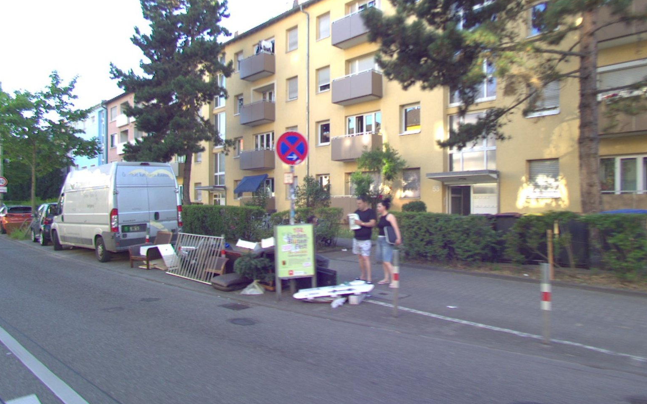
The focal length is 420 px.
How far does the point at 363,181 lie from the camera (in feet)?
56.4

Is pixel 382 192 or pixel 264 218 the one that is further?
pixel 382 192

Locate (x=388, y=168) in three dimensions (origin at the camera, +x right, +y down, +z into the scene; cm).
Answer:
(260, -131, 1674)

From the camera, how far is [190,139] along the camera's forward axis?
21445mm

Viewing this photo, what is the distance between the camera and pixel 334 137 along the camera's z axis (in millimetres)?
21320

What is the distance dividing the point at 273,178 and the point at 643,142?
697 inches

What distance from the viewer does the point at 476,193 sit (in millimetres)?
19206

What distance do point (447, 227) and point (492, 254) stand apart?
3.42 ft

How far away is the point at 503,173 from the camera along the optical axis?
15.2 meters

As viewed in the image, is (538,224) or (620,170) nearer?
(538,224)

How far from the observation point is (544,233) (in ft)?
25.3

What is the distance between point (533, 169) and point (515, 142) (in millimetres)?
1119

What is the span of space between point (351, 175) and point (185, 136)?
342 inches

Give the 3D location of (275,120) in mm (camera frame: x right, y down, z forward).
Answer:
(-2851, -4668, 24704)

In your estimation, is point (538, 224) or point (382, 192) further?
point (382, 192)

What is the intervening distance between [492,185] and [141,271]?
12.4 m

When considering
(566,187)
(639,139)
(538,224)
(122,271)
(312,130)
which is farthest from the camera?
(312,130)

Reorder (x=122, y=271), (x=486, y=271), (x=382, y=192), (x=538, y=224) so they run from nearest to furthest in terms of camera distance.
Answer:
(x=538, y=224) < (x=486, y=271) < (x=122, y=271) < (x=382, y=192)

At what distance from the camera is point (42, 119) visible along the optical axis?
67.8 ft

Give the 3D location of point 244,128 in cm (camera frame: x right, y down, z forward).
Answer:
(-509, -463, 2694)

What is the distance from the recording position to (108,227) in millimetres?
11113

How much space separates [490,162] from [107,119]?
4248 cm

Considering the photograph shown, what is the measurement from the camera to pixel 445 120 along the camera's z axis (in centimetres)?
1714
